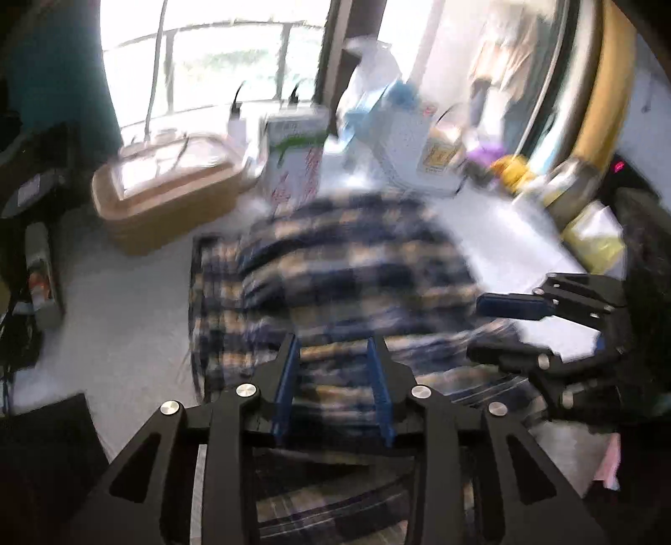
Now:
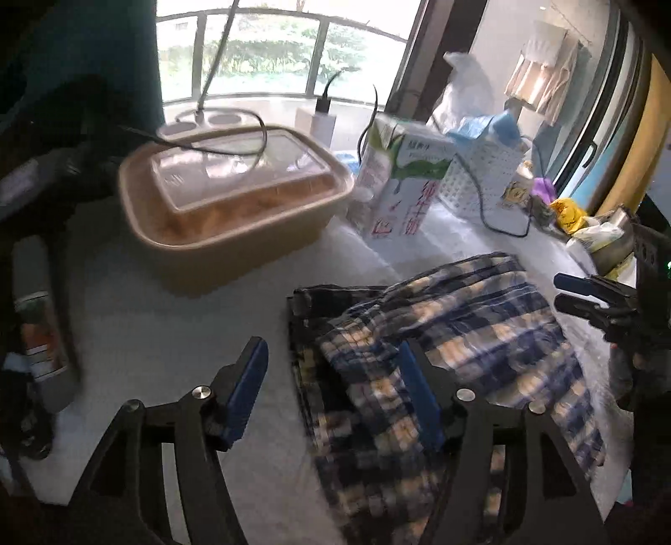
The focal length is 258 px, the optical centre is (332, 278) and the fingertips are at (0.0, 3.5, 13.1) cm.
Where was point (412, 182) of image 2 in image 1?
[294, 155]
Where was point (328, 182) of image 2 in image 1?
[227, 166]
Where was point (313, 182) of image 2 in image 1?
[214, 169]
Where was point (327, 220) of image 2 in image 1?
[230, 194]
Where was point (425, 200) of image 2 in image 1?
[312, 168]
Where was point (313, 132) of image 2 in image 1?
[229, 133]
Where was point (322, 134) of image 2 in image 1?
[235, 134]
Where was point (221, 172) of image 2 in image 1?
[153, 172]
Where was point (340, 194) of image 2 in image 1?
[230, 173]
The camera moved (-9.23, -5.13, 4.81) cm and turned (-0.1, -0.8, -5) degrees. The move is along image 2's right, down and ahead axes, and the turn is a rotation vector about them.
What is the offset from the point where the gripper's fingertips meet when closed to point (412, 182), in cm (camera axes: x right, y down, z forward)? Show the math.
Same point in image 1: (294, 155)
Lens distortion: too large to triangulate
Depth ≈ 19.7 cm
Right of the camera ≈ 6.7 cm
Down from the camera ≈ -8.0 cm
Offset = (right, down, depth) − fingertips = (6.7, -8.0, 19.7) − (0.0, 3.5, 13.1) = (6.7, -11.5, 6.6) cm
Between the fingers? no
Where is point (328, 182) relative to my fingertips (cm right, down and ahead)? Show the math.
Same point in image 1: (227, 166)
Lens distortion: too large to triangulate
Depth ≈ 18.3 cm
Right of the camera ≈ -0.3 cm
Down from the camera ≈ -7.2 cm
Offset = (right, down, depth) − fingertips = (-0.3, -7.2, 18.3) − (0.0, 3.5, 13.1) = (-0.3, -10.7, 5.2) cm
Between the fingers? no
